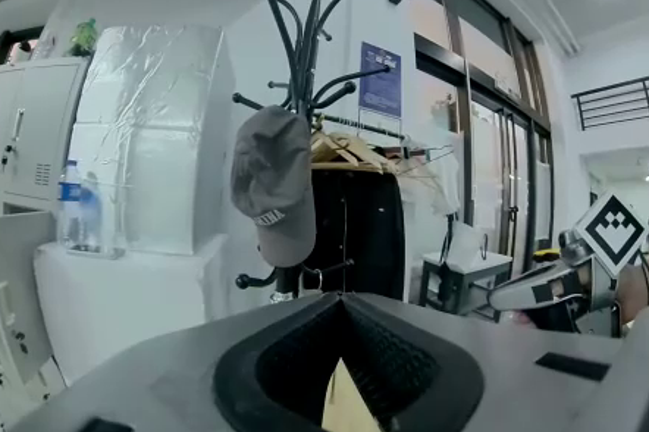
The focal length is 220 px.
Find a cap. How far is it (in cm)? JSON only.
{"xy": [273, 193], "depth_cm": 33.3}
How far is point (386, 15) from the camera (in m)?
1.31
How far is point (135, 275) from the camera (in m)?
0.38
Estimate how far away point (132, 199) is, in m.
0.47
